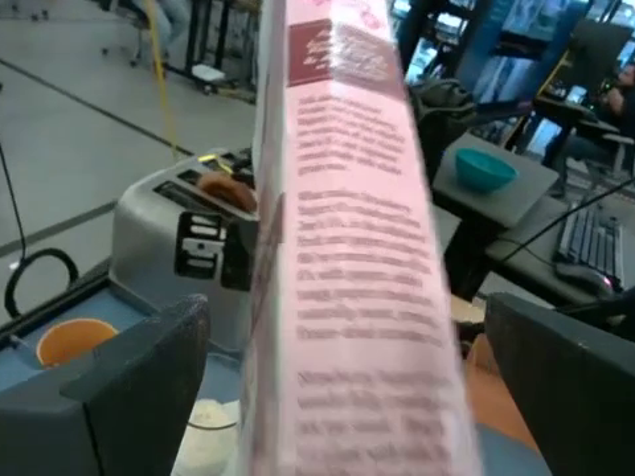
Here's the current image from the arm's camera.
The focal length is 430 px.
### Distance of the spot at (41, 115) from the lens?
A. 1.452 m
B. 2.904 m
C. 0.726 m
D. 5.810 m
B. 2.904 m

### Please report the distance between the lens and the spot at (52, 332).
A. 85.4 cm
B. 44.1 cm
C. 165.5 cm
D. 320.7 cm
B. 44.1 cm

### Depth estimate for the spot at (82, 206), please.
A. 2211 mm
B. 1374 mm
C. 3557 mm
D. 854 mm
A. 2211 mm

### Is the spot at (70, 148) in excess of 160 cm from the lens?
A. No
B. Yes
B. Yes

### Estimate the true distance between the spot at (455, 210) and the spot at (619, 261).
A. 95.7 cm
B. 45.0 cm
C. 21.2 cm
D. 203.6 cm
B. 45.0 cm

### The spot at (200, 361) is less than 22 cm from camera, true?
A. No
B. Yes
B. Yes

